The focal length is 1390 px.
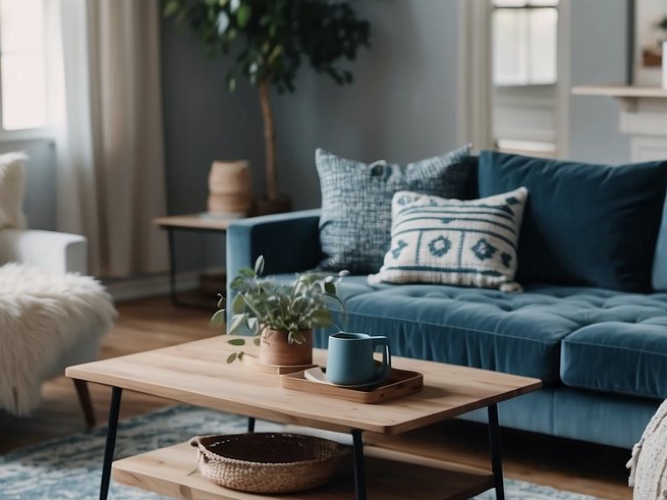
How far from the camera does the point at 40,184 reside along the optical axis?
6.53 meters

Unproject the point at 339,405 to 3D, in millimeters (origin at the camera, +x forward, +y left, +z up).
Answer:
(3293, -15, -368)

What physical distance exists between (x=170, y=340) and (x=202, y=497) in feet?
8.26

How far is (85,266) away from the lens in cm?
482

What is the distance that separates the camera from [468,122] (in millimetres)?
6605

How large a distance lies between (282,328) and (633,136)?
282 centimetres

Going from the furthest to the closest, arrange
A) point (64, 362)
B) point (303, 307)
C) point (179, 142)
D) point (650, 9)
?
point (179, 142) → point (650, 9) → point (64, 362) → point (303, 307)

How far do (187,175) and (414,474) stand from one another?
3.81m

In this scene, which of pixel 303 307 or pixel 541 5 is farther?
pixel 541 5

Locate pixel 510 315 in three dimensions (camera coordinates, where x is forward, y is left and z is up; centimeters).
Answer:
(410, -53, -19)

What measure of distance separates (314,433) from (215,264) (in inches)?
117

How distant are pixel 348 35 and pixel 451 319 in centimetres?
279

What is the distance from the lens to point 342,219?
4.91 meters

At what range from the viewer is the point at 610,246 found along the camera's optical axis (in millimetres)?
4528

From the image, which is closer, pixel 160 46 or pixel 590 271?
pixel 590 271

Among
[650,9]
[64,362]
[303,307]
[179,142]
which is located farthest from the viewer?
[179,142]

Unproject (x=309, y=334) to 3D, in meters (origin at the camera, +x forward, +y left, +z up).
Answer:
(3.74, 0.07, -0.23)

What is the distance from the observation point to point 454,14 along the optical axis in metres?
6.55

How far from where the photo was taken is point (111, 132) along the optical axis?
21.7 ft

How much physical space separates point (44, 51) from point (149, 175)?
775 mm

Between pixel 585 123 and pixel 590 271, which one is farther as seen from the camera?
pixel 585 123

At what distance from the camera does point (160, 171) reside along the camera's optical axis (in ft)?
22.5

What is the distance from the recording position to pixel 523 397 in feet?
13.4
